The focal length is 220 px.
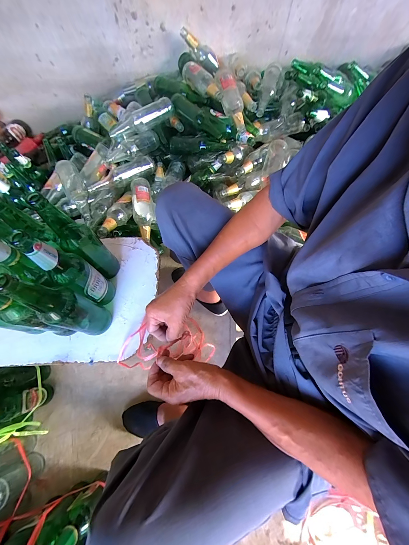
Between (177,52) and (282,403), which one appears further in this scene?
(177,52)

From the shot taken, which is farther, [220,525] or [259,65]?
[259,65]

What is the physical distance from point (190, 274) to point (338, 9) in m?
1.214

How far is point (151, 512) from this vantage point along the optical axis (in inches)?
9.68

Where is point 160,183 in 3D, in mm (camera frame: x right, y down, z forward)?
(-161, -329, 800)

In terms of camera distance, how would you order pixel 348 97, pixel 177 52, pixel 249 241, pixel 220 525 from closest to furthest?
pixel 220 525
pixel 249 241
pixel 348 97
pixel 177 52

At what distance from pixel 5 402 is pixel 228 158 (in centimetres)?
95.1

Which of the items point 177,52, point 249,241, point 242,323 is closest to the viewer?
point 249,241

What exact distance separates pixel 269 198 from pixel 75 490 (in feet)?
2.845

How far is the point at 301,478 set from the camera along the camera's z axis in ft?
0.999

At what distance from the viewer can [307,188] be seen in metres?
0.307

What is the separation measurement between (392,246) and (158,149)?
903 mm

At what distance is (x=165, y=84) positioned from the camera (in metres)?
0.896

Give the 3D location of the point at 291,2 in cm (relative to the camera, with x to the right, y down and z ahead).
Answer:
(32.2, -99.9, 79.7)

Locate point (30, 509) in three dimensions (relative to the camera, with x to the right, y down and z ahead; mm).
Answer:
(-477, 649, 592)

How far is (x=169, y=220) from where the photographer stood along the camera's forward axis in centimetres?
44.2

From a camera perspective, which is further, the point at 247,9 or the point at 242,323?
the point at 247,9

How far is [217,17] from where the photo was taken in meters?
0.820

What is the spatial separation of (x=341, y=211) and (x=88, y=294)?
1.526ft

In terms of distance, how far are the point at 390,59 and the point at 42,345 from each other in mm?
1694

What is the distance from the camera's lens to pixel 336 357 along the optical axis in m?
0.227

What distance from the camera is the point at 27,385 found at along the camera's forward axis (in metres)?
0.635

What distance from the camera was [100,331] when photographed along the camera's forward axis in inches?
19.37
